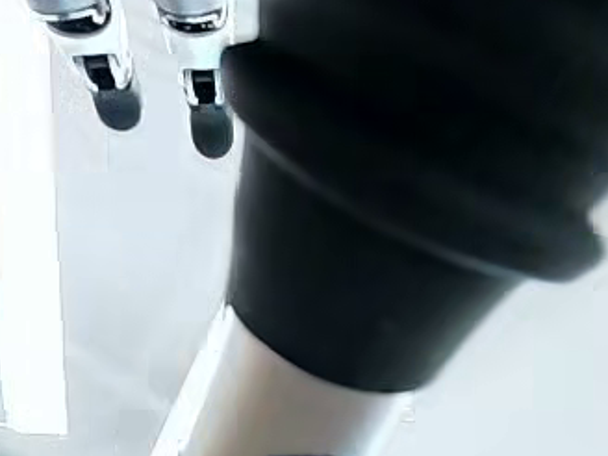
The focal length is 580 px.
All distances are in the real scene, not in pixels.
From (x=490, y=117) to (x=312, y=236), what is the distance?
22 mm

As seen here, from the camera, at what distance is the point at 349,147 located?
0.06m

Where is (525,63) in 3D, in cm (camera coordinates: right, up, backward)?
(1.9, 1.4, -5.5)

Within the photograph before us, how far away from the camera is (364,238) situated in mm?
65

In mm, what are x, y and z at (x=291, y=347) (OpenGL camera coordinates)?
(-2, -16, -74)

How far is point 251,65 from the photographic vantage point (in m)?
0.07

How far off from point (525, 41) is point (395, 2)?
12mm

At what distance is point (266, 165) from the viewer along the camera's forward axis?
69 mm

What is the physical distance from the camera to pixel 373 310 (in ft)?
0.23

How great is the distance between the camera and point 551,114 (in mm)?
57

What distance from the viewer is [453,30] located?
0.182ft

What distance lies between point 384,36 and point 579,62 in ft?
0.06

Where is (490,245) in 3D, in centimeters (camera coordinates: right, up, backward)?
(2.0, -0.2, -6.5)

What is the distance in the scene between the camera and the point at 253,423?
7.8 centimetres

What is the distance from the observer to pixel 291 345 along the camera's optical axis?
0.242 ft
